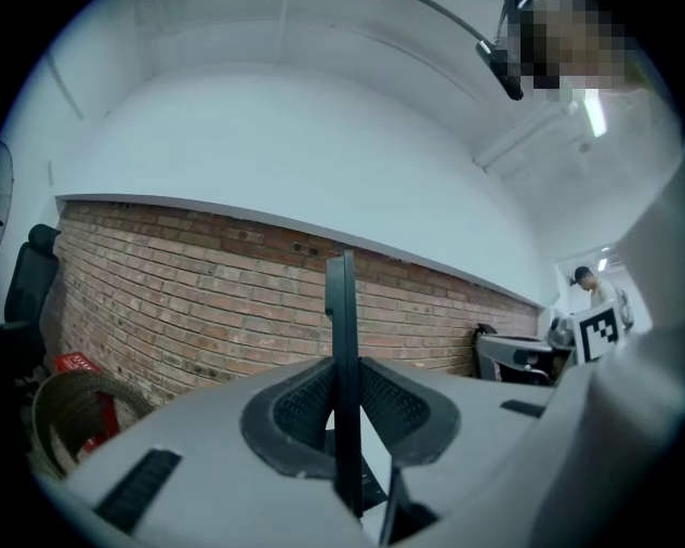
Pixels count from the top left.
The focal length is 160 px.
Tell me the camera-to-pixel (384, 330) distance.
0.726 m
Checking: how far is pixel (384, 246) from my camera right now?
0.678 m
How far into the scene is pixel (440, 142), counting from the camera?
1.065 m
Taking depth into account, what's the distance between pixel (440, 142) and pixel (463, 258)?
1.110 m
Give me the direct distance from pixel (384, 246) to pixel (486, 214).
1.106 m
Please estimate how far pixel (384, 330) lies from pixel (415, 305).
0.218 m
